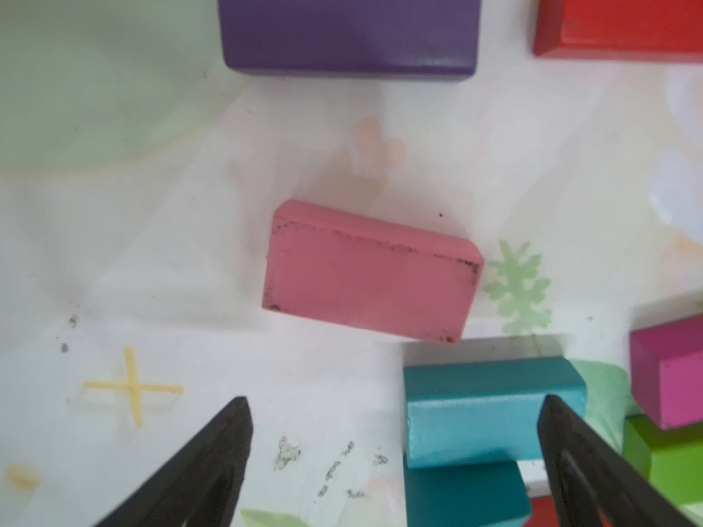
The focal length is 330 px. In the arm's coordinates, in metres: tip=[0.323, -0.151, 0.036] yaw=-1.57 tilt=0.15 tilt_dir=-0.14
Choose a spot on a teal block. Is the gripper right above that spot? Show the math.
Teal block: at (474, 406)
Spot straight below the gripper: (397, 353)
Gap right in the image: about 0.024 m
Gap up in the image: about -0.009 m
Image right, in the arm's axes = (cos(yaw), sin(yaw)) = (cos(-1.57), sin(-1.57)) = (0.001, -1.000)
Image up, in the arm's axes = (-sin(yaw), cos(yaw)) = (1.000, 0.001)
Move = gap right * image right + gap up * image up = 0.024 * (0.001, -1.000) + (-0.009) * (1.000, 0.001) = (-0.009, -0.024) m
Goal = tip + move = (0.323, -0.151) + (-0.009, -0.024) = (0.314, -0.175) m
Distance to move = sqrt((-0.009)^2 + (-0.024)^2) = 0.026 m
Lined up (within 0.02 m)? 0.026 >= 0.02, so no
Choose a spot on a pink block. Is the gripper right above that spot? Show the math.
Pink block: at (358, 272)
Spot straight below the gripper: (397, 353)
Gap right in the image: about -0.011 m
Gap up in the image: about 0.037 m
Image right, in the arm's axes = (cos(yaw), sin(yaw)) = (cos(-1.57), sin(-1.57)) = (0.001, -1.000)
Image up, in the arm's axes = (-sin(yaw), cos(yaw)) = (1.000, 0.001)
Move = gap right * image right + gap up * image up = -0.011 * (0.001, -1.000) + 0.037 * (1.000, 0.001) = (0.037, 0.011) m
Goal = tip + move = (0.323, -0.151) + (0.037, 0.011) = (0.360, -0.140) m
Distance to move = sqrt(0.037^2 + 0.011^2) = 0.039 m
Lined up (within 0.02 m)? 0.039 >= 0.02, so no
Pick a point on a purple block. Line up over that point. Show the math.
Purple block: at (325, 7)
Spot straight below the gripper: (397, 353)
Gap right in the image: about -0.017 m
Gap up in the image: about 0.099 m
Image right, in the arm's axes = (cos(yaw), sin(yaw)) = (cos(-1.57), sin(-1.57)) = (0.001, -1.000)
Image up, in the arm's axes = (-sin(yaw), cos(yaw)) = (1.000, 0.001)
Move = gap right * image right + gap up * image up = -0.017 * (0.001, -1.000) + 0.099 * (1.000, 0.001) = (0.099, 0.017) m
Goal = tip + move = (0.323, -0.151) + (0.099, 0.017) = (0.422, -0.134) m
Distance to move = sqrt(0.099^2 + 0.017^2) = 0.100 m
Lined up already (within 0.02 m)? 0.100 >= 0.02, so no
